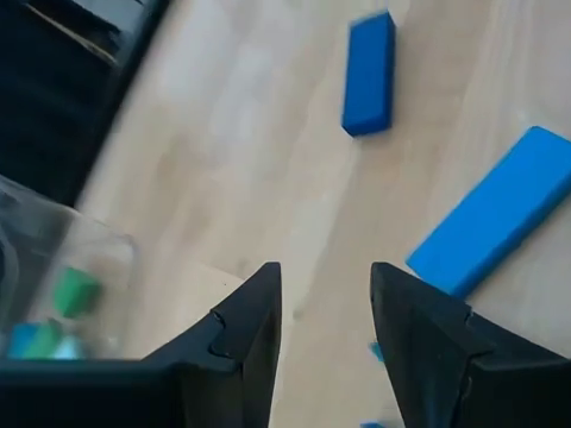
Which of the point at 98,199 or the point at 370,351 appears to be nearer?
the point at 370,351

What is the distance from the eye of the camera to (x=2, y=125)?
1181 millimetres

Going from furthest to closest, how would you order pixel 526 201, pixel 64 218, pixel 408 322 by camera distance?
pixel 64 218, pixel 526 201, pixel 408 322

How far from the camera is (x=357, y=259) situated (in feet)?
0.64

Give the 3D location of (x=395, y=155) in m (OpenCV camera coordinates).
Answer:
(0.058, -0.031, 0.204)

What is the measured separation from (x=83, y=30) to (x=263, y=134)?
263.9 centimetres

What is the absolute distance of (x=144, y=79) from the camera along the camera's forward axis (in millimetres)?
414

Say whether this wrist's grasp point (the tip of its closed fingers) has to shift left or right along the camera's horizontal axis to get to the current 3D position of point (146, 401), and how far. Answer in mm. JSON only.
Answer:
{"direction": "left", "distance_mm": 23}

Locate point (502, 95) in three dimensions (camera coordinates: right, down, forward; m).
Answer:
(0.103, -0.056, 0.182)

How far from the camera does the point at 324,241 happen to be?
210 millimetres

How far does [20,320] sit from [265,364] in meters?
0.40

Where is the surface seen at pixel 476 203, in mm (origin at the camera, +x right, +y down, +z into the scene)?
(78, -4, 157)

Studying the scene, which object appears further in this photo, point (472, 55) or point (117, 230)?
point (117, 230)

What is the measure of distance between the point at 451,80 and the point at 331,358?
0.15 metres

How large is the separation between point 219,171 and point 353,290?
142mm

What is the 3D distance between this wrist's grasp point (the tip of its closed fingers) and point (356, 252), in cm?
9.2

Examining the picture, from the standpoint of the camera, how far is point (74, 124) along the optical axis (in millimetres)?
1344

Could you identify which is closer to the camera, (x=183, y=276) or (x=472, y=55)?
(x=472, y=55)

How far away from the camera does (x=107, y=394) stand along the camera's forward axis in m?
0.04

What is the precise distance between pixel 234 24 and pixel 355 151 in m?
0.20

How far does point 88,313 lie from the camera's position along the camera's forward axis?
309mm

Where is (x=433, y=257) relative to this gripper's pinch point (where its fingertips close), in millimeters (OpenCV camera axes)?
(51, -2, 50)

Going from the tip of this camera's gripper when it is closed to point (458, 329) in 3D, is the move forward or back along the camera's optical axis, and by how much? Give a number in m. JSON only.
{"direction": "back", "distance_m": 0.044}

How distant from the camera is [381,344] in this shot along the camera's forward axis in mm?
96

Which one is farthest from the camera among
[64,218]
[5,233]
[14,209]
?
[64,218]

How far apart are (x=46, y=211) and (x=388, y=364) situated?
0.38 metres

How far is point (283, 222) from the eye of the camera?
231mm
